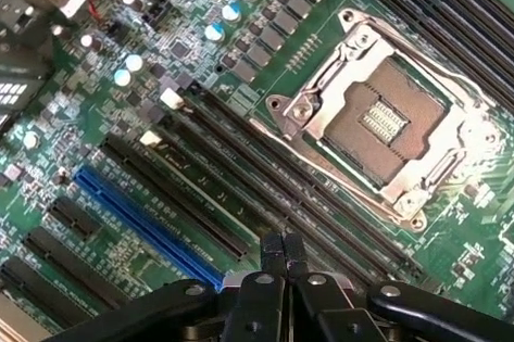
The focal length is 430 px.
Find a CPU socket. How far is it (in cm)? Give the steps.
Location: (379, 115)
Edge pixels: (319, 67), (449, 172)
Apparent span = sqrt((449 - 319)^2 + (172 - 67)^2) = 167 px
True span: about 8.2 cm
Distance = focal length * true span / apparent span = 430 * 8.2 / 167 = 21.1 cm
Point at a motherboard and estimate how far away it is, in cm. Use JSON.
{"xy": [229, 24], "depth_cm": 21.1}
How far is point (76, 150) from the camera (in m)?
0.215
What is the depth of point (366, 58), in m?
0.203
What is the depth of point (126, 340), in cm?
8.5
